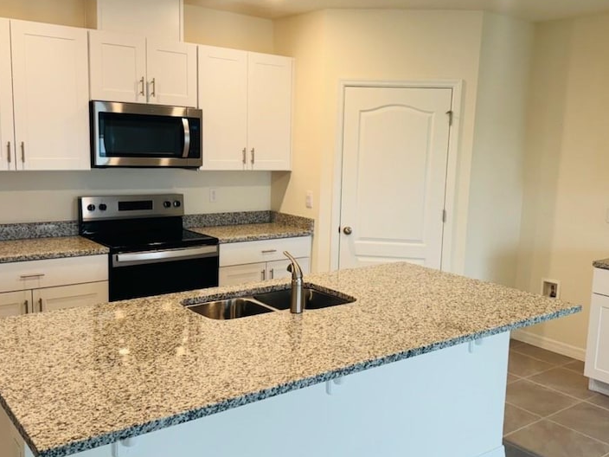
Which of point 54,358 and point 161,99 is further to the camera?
point 161,99

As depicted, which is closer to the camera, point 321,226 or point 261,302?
point 261,302

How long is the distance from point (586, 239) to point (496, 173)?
82cm

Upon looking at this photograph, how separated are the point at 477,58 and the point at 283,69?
1.44m

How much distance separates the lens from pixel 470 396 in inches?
106

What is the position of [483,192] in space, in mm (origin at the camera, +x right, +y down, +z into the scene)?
(1350, -272, 4299)

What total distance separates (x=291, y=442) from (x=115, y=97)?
8.44 feet

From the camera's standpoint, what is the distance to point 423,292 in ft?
8.55

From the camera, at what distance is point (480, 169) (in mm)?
4244

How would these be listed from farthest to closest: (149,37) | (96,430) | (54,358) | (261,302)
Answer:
1. (149,37)
2. (261,302)
3. (54,358)
4. (96,430)

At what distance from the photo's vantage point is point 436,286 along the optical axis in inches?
108

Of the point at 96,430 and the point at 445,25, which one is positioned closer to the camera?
the point at 96,430

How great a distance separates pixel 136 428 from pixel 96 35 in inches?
116

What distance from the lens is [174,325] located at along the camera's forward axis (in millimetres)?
2086

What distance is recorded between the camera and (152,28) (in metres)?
3.87

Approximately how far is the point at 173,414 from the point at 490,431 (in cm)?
197

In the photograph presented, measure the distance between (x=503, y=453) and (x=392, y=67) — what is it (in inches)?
103

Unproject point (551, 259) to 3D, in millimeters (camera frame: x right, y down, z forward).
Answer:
(1937, 240, 4449)

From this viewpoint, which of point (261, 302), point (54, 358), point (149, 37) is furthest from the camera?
point (149, 37)

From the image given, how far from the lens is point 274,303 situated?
2612 mm

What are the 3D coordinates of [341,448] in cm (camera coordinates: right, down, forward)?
(15, 86, 227)

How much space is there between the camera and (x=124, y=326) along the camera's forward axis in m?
2.06

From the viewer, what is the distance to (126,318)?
214cm
